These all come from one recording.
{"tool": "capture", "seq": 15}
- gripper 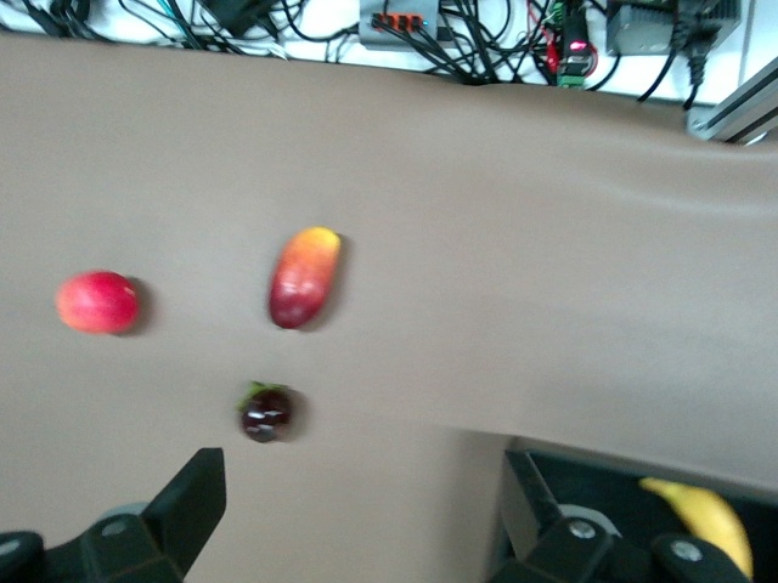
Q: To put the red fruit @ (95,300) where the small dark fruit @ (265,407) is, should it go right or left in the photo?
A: Right.
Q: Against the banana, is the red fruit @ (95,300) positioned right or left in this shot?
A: Left.
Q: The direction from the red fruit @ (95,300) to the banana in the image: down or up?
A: Down.
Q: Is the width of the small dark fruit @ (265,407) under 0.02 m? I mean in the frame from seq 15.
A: No.
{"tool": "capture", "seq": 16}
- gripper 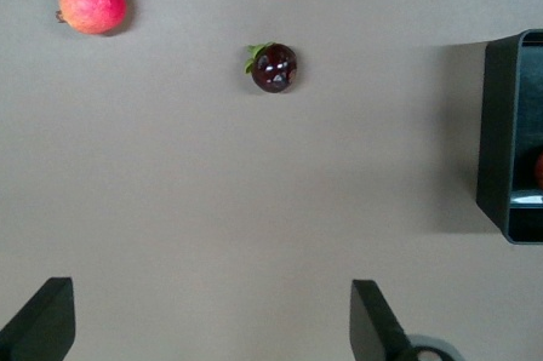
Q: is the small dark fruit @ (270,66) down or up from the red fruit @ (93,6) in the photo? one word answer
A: Down.
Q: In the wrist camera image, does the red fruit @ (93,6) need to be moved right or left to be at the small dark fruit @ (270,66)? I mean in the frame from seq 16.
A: Right.
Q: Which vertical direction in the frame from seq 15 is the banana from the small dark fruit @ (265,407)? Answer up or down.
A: Down.
